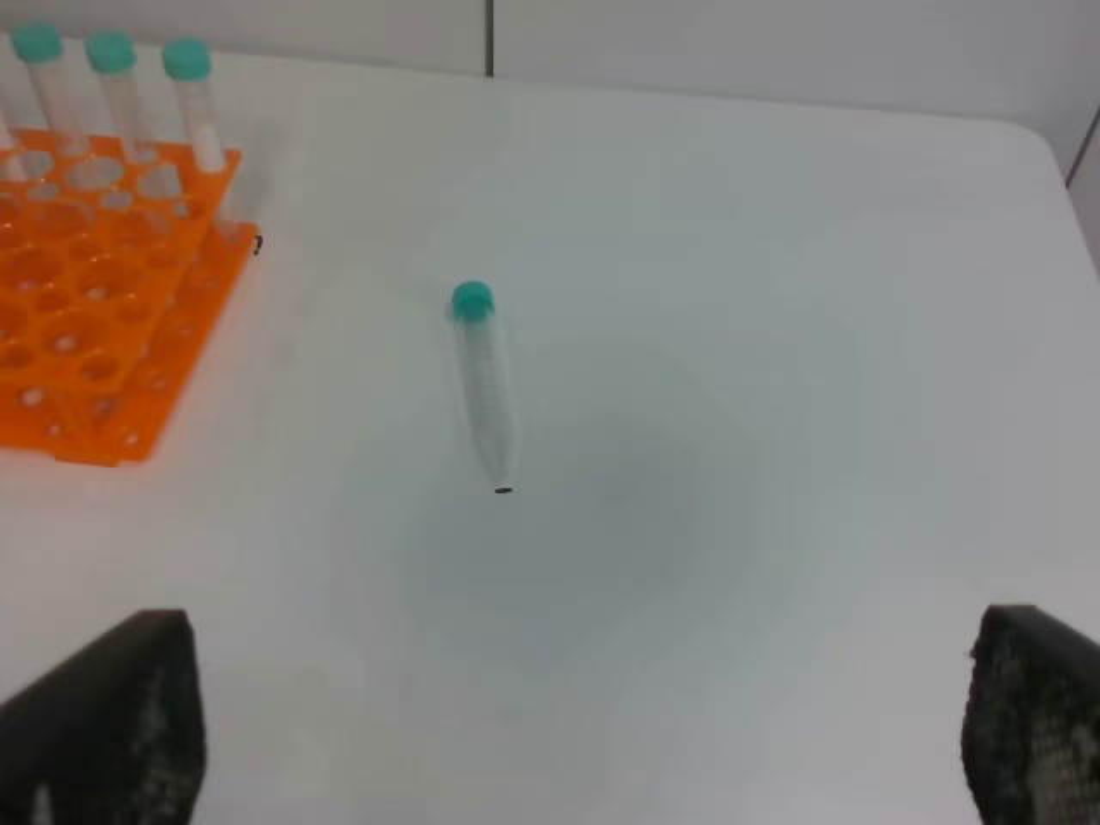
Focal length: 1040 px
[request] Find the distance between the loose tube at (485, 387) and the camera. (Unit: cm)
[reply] 51.1
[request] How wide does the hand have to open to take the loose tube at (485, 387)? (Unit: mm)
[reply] 23
